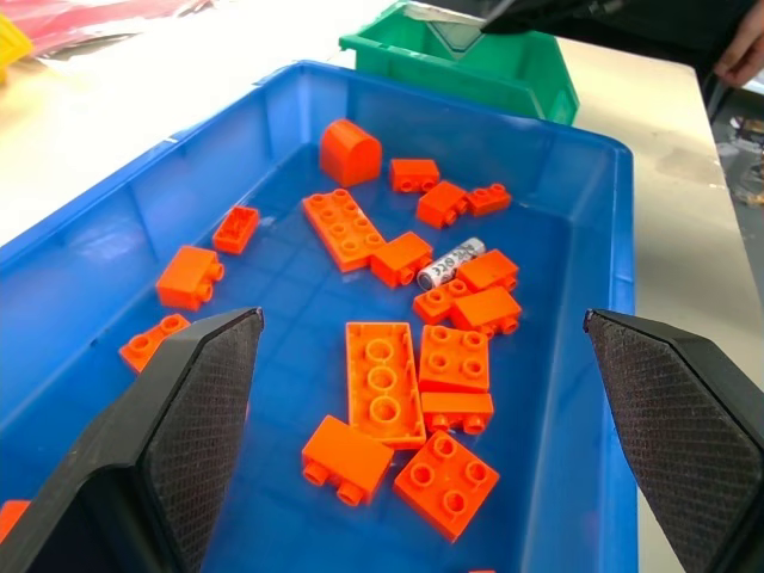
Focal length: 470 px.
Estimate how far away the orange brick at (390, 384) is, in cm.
20.1
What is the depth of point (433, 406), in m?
0.193
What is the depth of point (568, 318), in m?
0.242
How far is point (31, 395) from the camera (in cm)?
18.7
